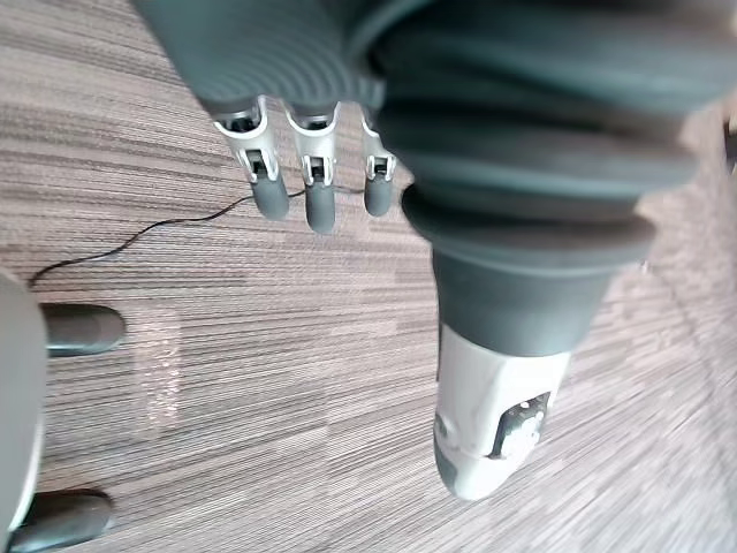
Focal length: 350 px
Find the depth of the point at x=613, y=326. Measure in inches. Around 53.1 in.
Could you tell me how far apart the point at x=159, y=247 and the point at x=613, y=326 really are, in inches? Around 59.3 in.
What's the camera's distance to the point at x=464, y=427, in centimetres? Around 11.6 cm.
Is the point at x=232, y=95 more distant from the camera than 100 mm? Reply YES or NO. NO.
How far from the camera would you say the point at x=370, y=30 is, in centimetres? Around 5.2 cm.
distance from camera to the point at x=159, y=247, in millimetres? Around 528 mm.
